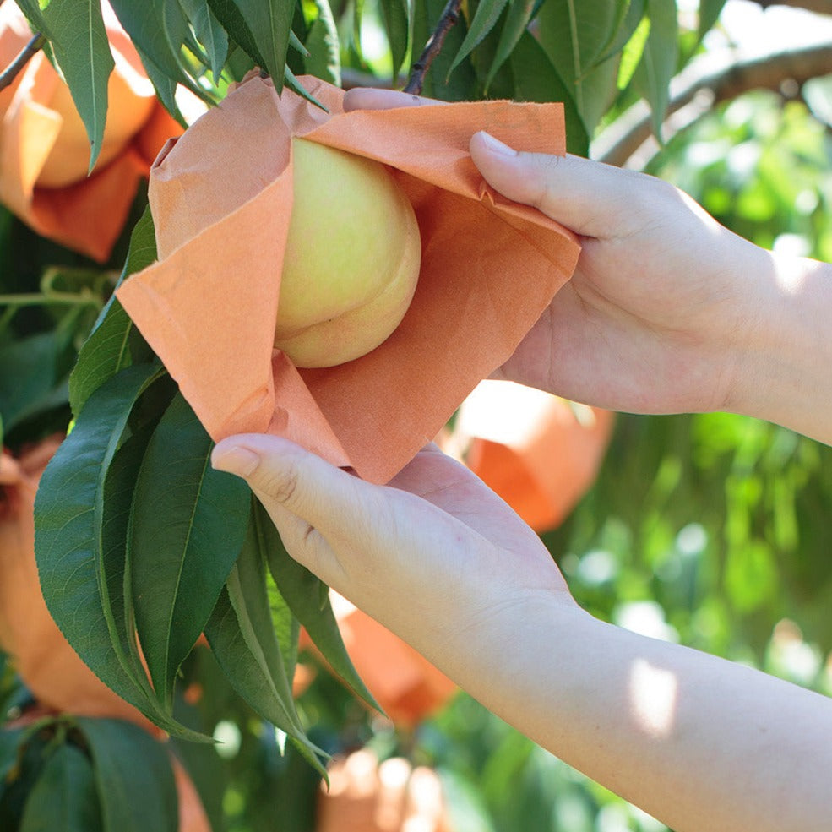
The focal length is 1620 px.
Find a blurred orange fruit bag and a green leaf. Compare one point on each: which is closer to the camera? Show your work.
Blurred orange fruit bag: at (531, 448), depth ≈ 88.1 cm
Green leaf: at (85, 534), depth ≈ 55.1 cm
Comparison: 55.1 < 88.1
Answer: green leaf
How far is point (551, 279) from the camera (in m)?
0.589
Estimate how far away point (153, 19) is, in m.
0.497
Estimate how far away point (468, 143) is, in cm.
56.4
